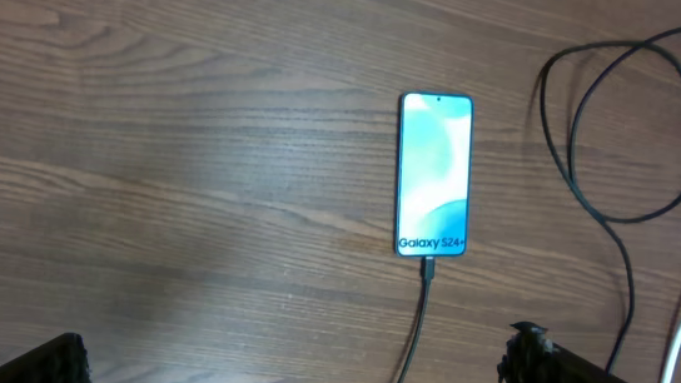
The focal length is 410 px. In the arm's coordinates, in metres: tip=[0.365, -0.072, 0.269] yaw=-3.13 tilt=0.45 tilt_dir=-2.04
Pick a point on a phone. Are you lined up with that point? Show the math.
Phone: pixel (436, 135)
Going straight down, the gripper lands at: (215, 232)
Offset right in the image ≈ 0.209 m
Offset up in the image ≈ 0.092 m
Image right, in the arm's axes = (cos(yaw), sin(yaw)) = (cos(-3.13), sin(-3.13)) = (-1.000, -0.012)
Image up, in the arm's axes = (-sin(yaw), cos(yaw)) = (0.012, -1.000)
Move = offset right × image right + offset up × image up = 0.209 × (-1.000, -0.012) + 0.092 × (0.012, -1.000) = (-0.208, -0.095) m
Target = tip + move = (0.365, -0.072) + (-0.208, -0.095) = (0.157, -0.167) m
Distance to move = √((-0.208)² + (-0.095)²) = 0.229 m
Lined up (within 0.02 m)? 0.229 ≥ 0.02, so no
